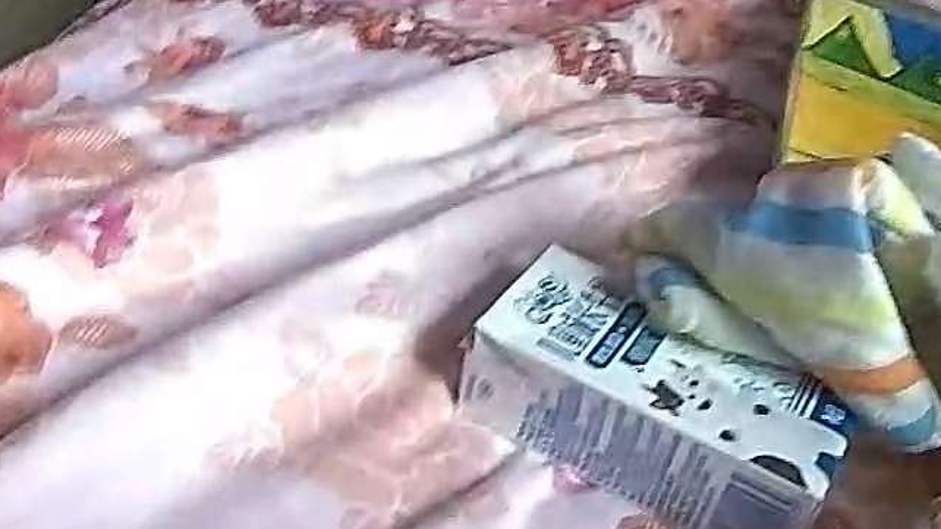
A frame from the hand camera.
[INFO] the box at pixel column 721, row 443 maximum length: 0.11 m.
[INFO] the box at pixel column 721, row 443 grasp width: 0.05 m.
